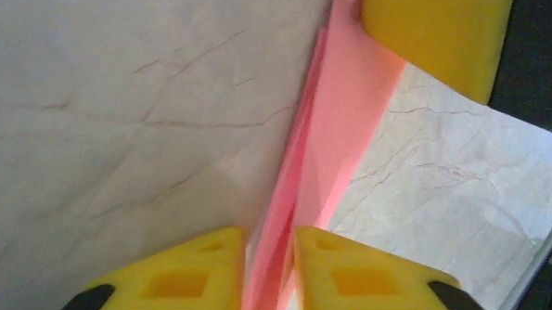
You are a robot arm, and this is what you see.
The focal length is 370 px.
how far forward must the claw go to be level with the pink paper at pixel <354, 74>
(A) 0.9 centimeters
(B) 0.4 centimeters
(C) 1.8 centimeters
(D) 3.7 centimeters
D
How far is the pink paper at pixel <354, 74> displaced vertically from the end effector's aim, in the end effector frame?
(A) up 3.2 centimeters
(B) down 3.2 centimeters
A
The pink paper at pixel <354, 74> on the left side of the tool?
(A) Yes
(B) No
B
